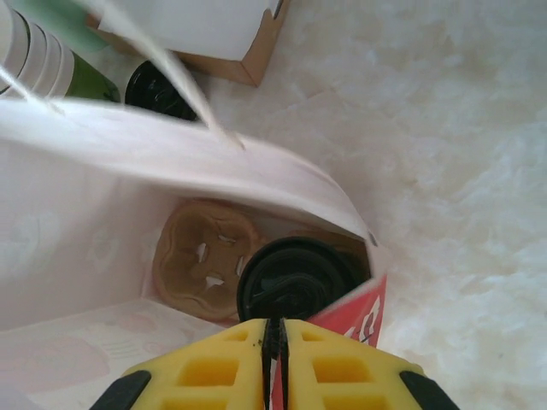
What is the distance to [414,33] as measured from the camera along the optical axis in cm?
34.5

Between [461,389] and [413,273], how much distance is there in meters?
0.113

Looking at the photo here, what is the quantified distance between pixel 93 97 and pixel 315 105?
0.244 meters

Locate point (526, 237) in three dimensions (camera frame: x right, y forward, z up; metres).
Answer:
(0.233, 0.306, -0.026)

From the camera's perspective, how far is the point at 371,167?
1.135ft

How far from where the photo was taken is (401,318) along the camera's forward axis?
327 millimetres

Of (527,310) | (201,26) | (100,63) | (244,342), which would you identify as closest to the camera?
(244,342)

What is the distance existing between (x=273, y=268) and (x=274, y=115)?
8.25 inches

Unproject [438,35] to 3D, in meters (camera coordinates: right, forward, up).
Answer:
(0.168, 0.339, 0.177)

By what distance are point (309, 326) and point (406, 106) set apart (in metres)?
0.317

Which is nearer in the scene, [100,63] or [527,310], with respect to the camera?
[527,310]

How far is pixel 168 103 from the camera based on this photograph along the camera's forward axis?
385 mm

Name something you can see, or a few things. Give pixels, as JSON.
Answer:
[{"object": "brown cup carrier", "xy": [201, 252]}]

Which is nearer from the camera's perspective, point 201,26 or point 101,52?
point 201,26

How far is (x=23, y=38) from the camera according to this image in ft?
0.921

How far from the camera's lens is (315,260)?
21.9 cm

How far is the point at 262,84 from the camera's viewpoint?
0.383 meters

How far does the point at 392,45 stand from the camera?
0.350 meters
